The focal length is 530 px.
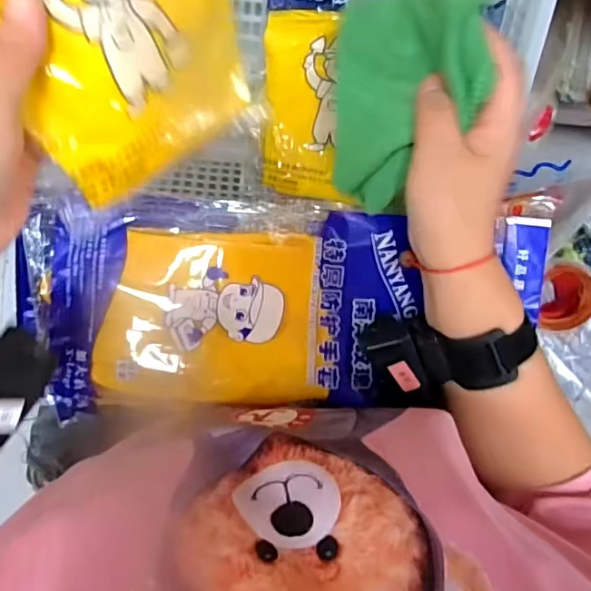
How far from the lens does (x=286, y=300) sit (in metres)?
0.378

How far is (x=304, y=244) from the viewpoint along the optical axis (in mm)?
375

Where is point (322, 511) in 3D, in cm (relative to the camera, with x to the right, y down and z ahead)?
(1.1, 9.2, 23.8)

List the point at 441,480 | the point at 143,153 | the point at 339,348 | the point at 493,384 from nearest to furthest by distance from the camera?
the point at 441,480 < the point at 143,153 < the point at 493,384 < the point at 339,348

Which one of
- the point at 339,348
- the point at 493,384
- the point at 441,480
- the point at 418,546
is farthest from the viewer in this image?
the point at 339,348

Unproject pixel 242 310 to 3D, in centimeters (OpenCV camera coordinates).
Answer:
(-3.7, 0.9, 37.2)

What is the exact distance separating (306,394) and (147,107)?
0.221 meters

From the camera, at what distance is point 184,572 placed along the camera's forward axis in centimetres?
20.8

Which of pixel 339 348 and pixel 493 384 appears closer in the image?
pixel 493 384

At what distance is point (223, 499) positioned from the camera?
0.234 metres

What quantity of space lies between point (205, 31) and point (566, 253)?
0.662 meters

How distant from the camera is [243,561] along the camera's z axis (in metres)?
0.212

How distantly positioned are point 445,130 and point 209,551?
0.243 meters

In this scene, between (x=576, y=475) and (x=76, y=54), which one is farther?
(x=576, y=475)

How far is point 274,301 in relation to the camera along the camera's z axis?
376 mm

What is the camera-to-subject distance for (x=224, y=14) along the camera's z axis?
26.9 cm

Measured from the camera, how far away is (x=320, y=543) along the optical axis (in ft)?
0.754

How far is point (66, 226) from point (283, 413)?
19.1cm

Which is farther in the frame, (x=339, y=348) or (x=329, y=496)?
(x=339, y=348)

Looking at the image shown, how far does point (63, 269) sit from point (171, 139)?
0.138 m

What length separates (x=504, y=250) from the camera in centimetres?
39.1

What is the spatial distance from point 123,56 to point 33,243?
0.578 ft

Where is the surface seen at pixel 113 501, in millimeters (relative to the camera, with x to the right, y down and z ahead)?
(-76, 85, 228)
